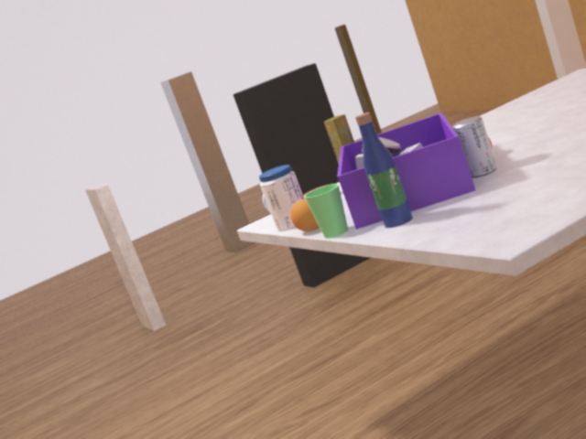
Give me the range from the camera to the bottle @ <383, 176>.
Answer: 1.69 meters
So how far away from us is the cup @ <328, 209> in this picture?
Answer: 1.79 meters
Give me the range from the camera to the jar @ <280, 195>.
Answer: 1.99 meters
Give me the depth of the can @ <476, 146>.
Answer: 1.84 meters
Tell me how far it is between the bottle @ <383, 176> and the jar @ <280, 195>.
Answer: 0.37 meters
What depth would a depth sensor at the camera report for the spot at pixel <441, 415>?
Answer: 2.24 meters
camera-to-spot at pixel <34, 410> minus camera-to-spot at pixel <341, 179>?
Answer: 1.66 meters
